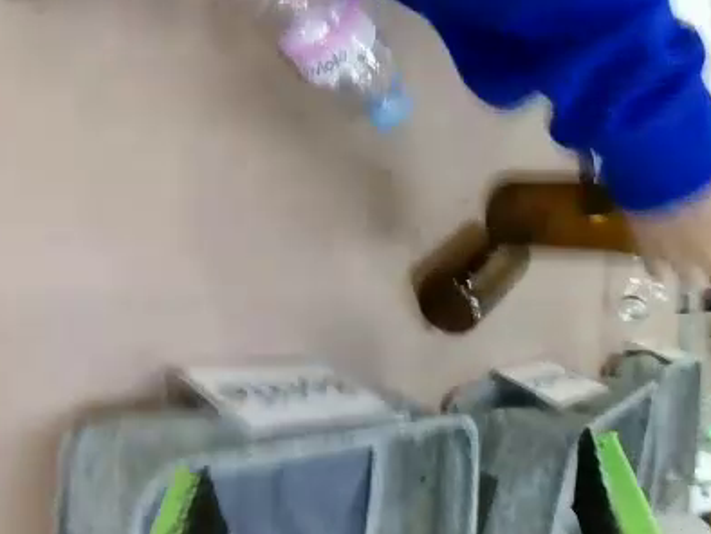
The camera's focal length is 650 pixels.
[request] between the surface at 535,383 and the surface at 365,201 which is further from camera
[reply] surface at 535,383
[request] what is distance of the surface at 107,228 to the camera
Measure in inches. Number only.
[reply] 12.9
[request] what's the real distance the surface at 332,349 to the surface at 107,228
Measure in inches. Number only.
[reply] 7.3
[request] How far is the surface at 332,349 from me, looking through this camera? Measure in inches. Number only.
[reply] 17.8
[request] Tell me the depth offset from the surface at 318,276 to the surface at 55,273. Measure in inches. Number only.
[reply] -5.4
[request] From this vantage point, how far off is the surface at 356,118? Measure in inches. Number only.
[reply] 18.6
